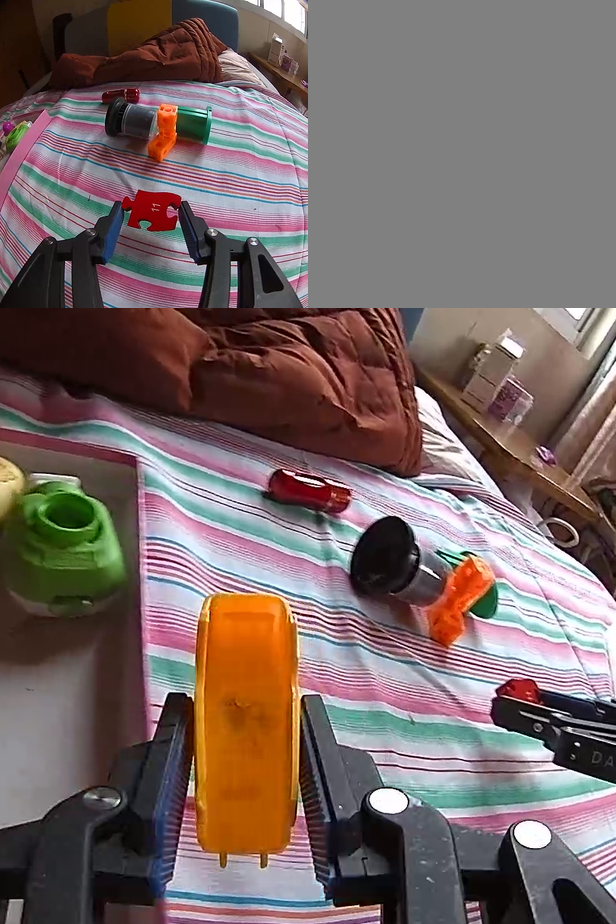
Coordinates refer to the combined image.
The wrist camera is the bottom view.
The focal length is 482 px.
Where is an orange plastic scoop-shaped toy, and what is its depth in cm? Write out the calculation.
Pixel: (246, 724)
Endpoints: (194, 730), (299, 730)
Size in pixels = 299 - 194 = 105 px
True size: about 2.4 cm
Distance from the camera = focal length * true size / size in pixels = 482 * 2.4 / 105 = 11.0 cm
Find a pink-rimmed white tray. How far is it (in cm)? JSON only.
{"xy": [132, 534], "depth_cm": 22.4}
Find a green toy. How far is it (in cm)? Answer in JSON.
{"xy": [65, 542], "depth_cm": 18.5}
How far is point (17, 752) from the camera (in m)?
0.153
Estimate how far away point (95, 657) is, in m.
0.196
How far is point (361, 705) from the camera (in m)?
0.249
